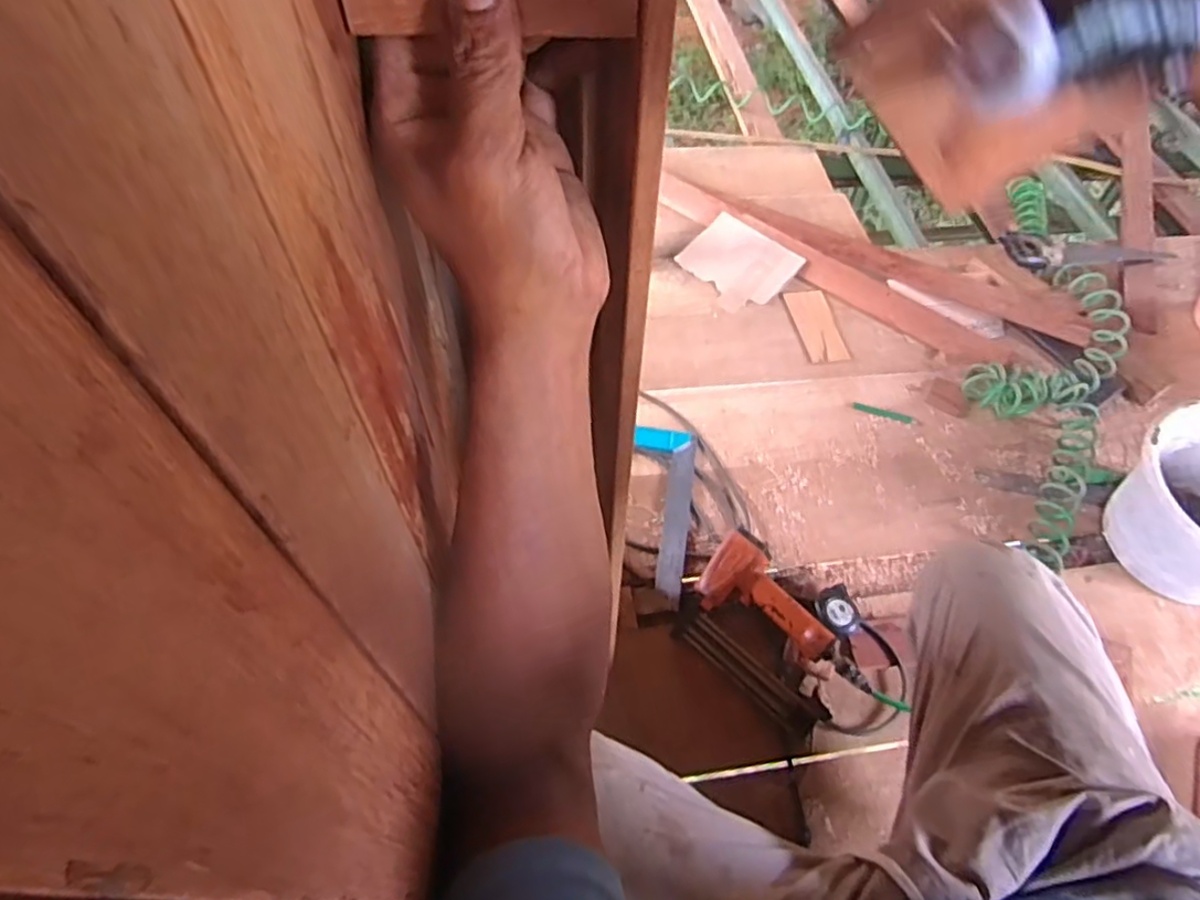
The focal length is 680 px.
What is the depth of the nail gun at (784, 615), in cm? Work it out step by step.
Endpoints: (686, 592), (831, 720)
Physical span ≈ 25.7 cm
Span in the image = √((831 − 686)² + (720 − 592)²) = 193 px
Depth = focal length × physical span ÷ span in the image = 680 × 25.7 ÷ 193 = 90.5 cm
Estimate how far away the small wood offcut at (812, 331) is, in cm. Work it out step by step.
Endpoints: (801, 289), (833, 362)
Physical span ≈ 15.4 cm
Span in the image = √((833 − 801)² + (362 − 289)²) = 80 px
Depth = focal length × physical span ÷ span in the image = 680 × 15.4 ÷ 80 = 130.9 cm
